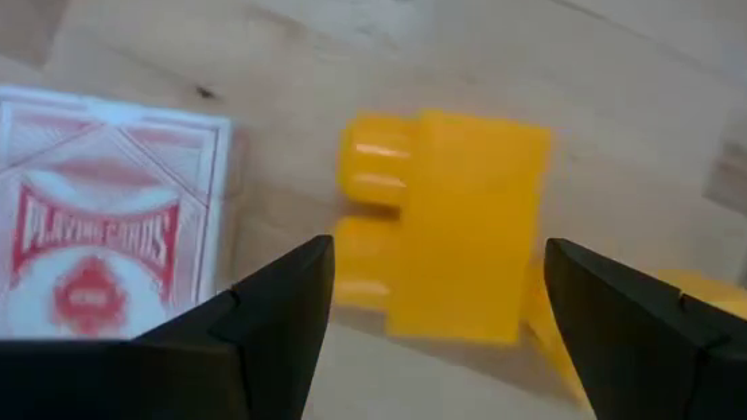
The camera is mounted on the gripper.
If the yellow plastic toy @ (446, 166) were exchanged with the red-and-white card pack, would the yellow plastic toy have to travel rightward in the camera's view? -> no
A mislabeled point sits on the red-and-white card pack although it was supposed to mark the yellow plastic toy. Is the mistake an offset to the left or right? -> left
